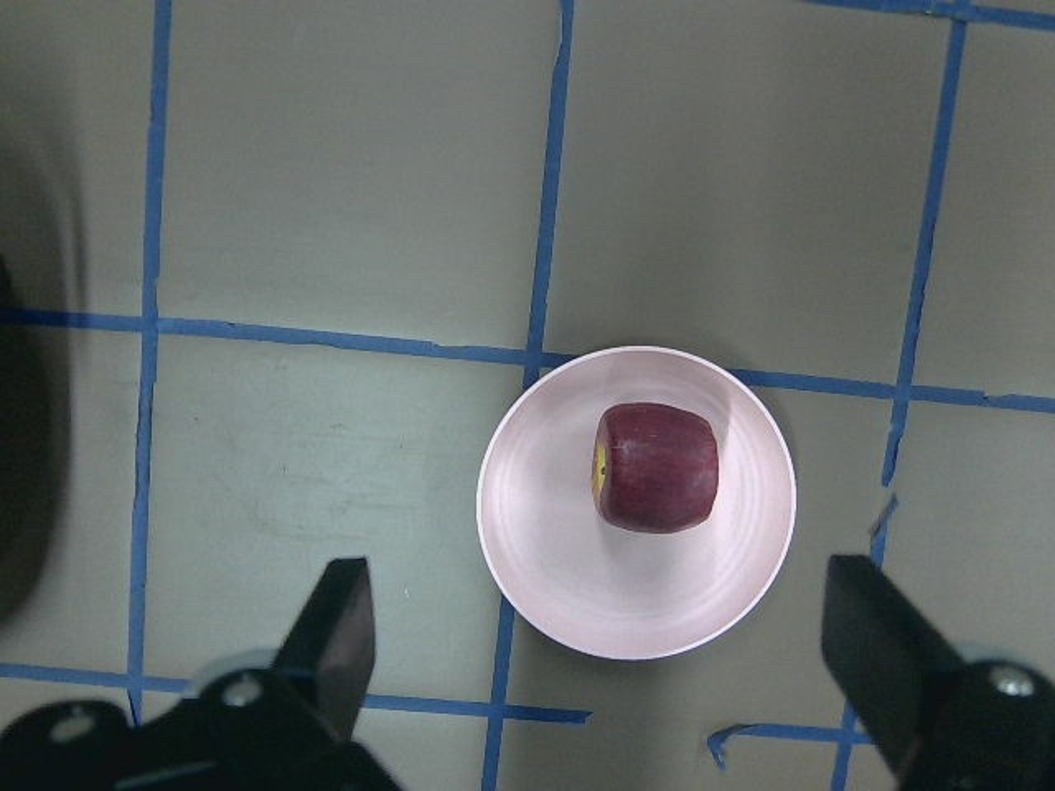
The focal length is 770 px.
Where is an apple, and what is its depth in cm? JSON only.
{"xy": [658, 465], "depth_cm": 40.4}
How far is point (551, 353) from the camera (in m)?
0.471
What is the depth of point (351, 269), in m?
0.459
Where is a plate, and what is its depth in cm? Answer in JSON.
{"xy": [544, 528], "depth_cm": 48.3}
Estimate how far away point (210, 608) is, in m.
0.490
